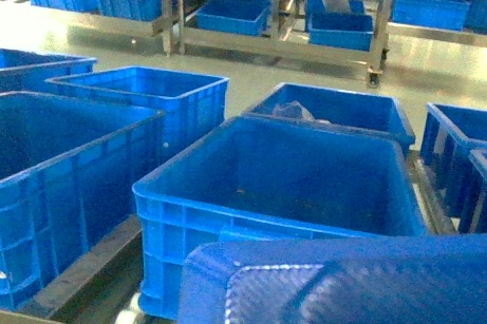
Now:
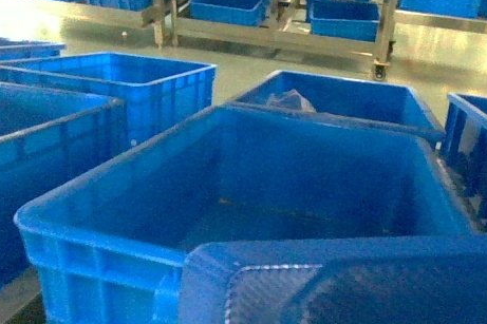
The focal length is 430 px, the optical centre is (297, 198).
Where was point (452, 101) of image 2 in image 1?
[429, 111]
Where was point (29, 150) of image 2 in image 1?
[109, 150]
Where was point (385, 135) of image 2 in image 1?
[367, 140]
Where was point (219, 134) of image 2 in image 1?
[238, 138]
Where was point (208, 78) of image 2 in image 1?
[222, 89]
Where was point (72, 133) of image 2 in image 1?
[133, 138]
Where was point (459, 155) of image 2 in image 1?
[433, 155]
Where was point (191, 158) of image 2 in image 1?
[220, 157]
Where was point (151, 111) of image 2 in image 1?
[180, 119]
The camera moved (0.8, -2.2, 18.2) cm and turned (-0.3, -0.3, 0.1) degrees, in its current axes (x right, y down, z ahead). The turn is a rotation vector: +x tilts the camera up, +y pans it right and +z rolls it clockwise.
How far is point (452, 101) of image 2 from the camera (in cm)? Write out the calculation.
In image 1: (429, 111)
Lens distortion: small
With the camera's turn undone = (429, 111) rotated by (0.3, 0.3, -0.1) degrees = (431, 108)
Shift in x = 431 − 452 = -21 px
Pixels from centre = 431 − 297 = 134 px
Depth = (focal length × move right − pixels from centre × move ahead) ÷ shift = (430 × 0.8 − 134 × 18.2) ÷ (-21) = (344 − 2438.8) ÷ (-21) = -2094.8 ÷ (-21) = 99.8 cm
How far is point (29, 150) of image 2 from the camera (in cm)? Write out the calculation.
In image 1: (109, 150)
Lens distortion: small
With the camera's turn undone = (109, 150) rotated by (0.3, 0.3, -0.1) degrees = (111, 148)
Shift in x = 111 − 29 = 82 px
Pixels from centre = 111 − 297 = -186 px
Depth = (focal length × move right − pixels from centre × move ahead) ÷ shift = (430 × 0.8 − (-186) × 18.2) ÷ 82 = (344 − (-3385.2)) ÷ 82 = 3729.2 ÷ 82 = 45.5 cm
